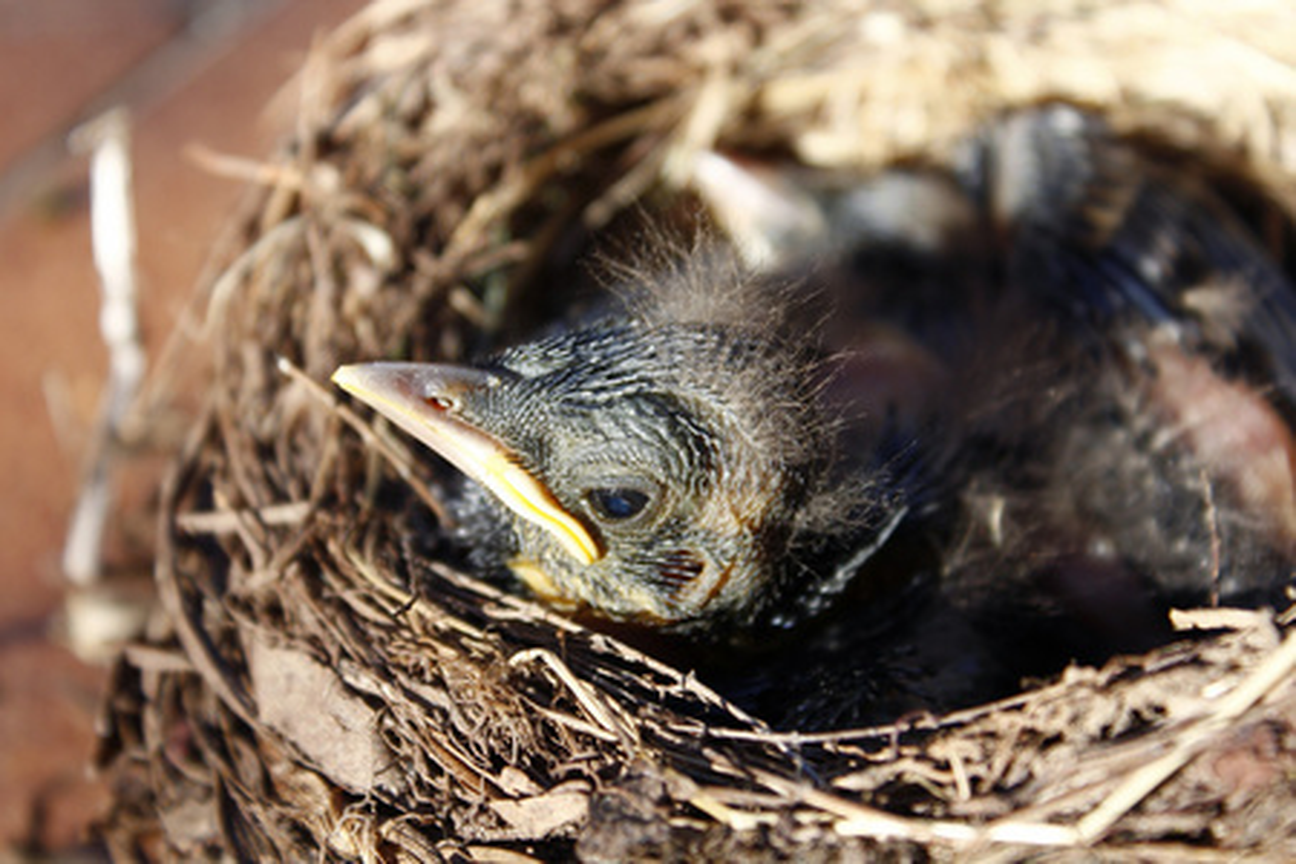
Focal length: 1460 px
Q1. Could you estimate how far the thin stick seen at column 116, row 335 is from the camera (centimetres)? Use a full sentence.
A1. Along the camera's viewing axis, the thin stick seen at column 116, row 335 is 15.4 cm out.

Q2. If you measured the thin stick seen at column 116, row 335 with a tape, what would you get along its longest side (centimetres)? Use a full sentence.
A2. The longest visible dimension of the thin stick seen at column 116, row 335 is 5.0 cm.

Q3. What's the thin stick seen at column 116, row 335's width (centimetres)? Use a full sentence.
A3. Measured across, the thin stick seen at column 116, row 335 comes to 0.5 cm.

